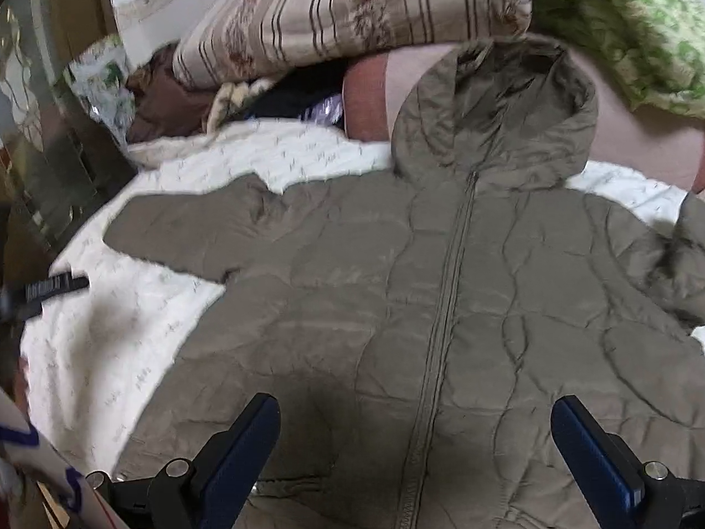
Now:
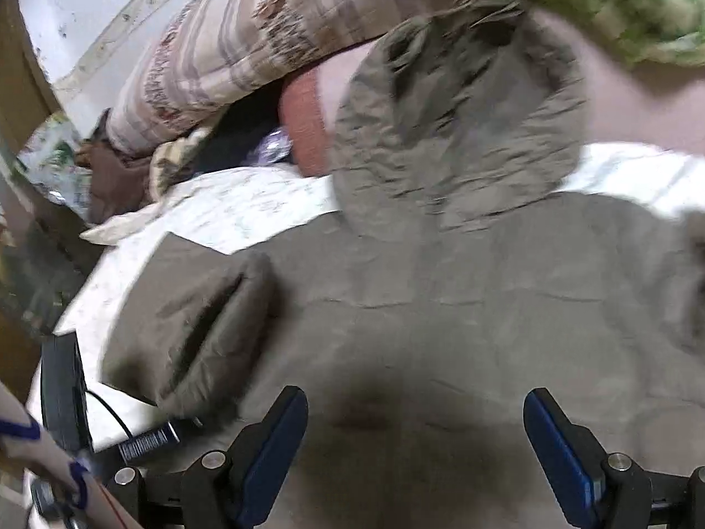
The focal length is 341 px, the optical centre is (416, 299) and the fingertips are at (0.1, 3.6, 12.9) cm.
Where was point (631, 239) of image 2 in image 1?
[613, 224]
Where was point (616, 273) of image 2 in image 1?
[600, 242]
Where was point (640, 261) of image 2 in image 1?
[618, 238]
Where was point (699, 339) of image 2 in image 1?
[652, 287]
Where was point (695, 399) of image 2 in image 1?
[648, 323]
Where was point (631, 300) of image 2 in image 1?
[608, 259]
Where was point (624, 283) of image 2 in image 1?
[605, 248]
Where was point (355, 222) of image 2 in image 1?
[410, 177]
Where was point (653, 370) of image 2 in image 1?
[618, 300]
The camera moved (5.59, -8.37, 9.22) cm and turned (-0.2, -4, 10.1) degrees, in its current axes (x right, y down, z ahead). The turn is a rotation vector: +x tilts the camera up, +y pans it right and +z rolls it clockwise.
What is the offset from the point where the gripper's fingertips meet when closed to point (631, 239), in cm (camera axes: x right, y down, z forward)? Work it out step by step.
In image 1: (613, 224)
Lens distortion: too large to triangulate
Depth ≈ 25.5 cm
Right of the camera ≈ 19.0 cm
Down from the camera ≈ -5.3 cm
Offset = (right, down, depth) - fingertips = (19.0, -5.3, 25.5) - (0.1, 3.6, 12.9) = (18.9, -8.9, 12.6) cm
Between the fingers? no
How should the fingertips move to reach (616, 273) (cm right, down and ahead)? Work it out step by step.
In image 1: (600, 242)
Lens distortion: too large to triangulate
Depth ≈ 24.2 cm
Right of the camera ≈ 16.2 cm
Down from the camera ≈ -2.1 cm
Offset = (right, down, depth) - fingertips = (16.2, -2.1, 24.2) - (0.1, 3.6, 12.9) = (16.1, -5.7, 11.3) cm
Between the fingers? no
